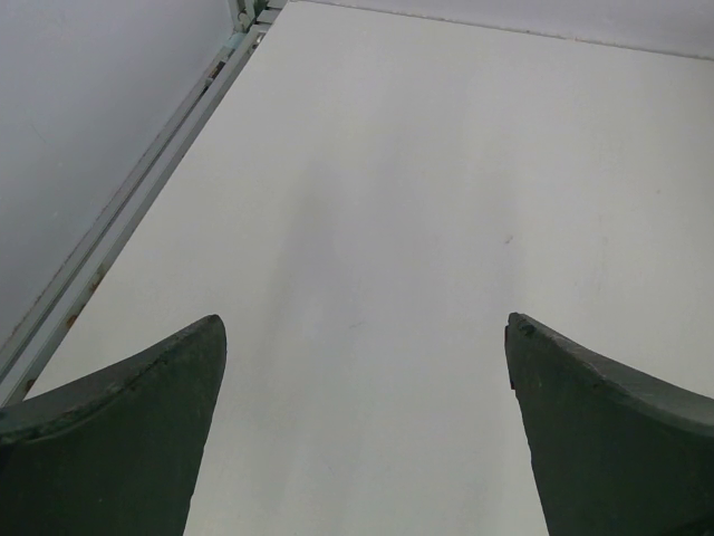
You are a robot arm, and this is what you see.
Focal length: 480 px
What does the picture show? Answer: Two dark gripper fingers are over a bare, slightly marked white surface, with a grey metal rail along its left edge.
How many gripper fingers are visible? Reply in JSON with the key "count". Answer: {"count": 2}
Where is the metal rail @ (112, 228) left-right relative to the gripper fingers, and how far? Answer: Best guess: 18.5cm left.
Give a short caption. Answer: Gripper over an empty white surface
